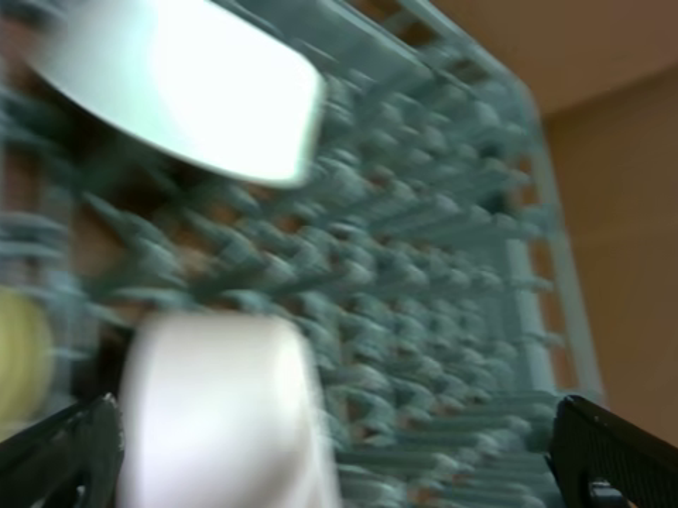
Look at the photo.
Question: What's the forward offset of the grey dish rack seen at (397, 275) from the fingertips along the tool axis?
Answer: Approx. 0.270 metres.

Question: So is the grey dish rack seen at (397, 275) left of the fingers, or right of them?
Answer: Confirmed: right.

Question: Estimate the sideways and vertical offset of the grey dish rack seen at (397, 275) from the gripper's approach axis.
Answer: Shift 0.051 metres right and 0.107 metres down.

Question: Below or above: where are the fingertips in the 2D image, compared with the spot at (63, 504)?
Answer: In the 2D image, the fingertips are above the spot at (63, 504).

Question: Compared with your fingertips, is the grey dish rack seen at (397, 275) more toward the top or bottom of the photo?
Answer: The grey dish rack seen at (397, 275) is nearer the top of the photo than the fingertips.

